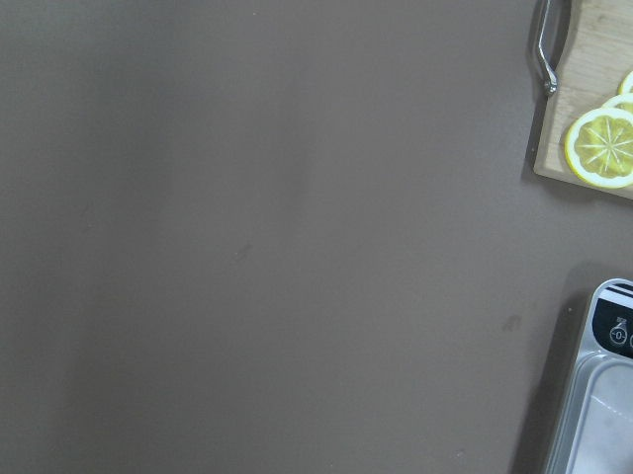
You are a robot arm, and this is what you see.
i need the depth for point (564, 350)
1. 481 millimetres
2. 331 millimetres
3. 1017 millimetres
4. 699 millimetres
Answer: 2. 331 millimetres
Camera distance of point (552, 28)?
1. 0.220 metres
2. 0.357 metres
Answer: 2. 0.357 metres
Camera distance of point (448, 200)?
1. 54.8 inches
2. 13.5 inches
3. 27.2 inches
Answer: 2. 13.5 inches
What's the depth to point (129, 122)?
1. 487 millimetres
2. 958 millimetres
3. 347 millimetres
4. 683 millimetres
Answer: 3. 347 millimetres
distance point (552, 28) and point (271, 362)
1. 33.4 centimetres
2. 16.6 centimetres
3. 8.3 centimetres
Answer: 1. 33.4 centimetres
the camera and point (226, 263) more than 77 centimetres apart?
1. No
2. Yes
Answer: 1. No
